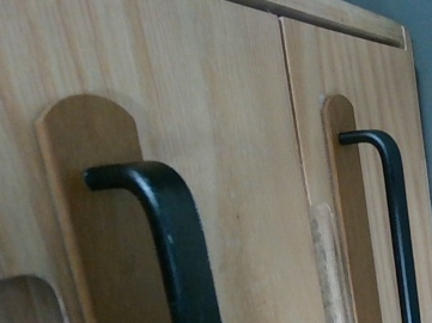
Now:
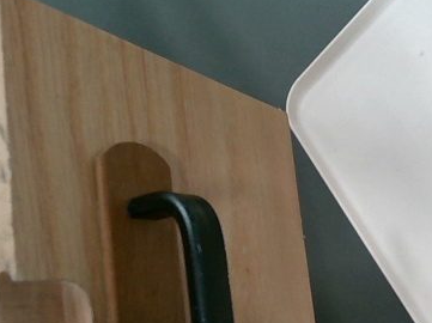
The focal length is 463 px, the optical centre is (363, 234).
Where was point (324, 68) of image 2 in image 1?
out of view
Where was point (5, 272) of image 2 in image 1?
out of view
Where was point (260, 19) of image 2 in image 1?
out of view
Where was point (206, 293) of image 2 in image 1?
moved
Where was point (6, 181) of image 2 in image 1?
out of view
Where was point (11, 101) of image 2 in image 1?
out of view
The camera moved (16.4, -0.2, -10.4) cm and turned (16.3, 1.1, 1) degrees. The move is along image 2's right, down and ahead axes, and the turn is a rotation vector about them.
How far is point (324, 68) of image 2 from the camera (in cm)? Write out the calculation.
Same point in image 1: out of view, so can't triangulate
Depth ≈ 44.5 cm
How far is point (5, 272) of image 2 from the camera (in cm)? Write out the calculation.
Same point in image 1: out of view, so can't triangulate
Depth ≈ 13.3 cm
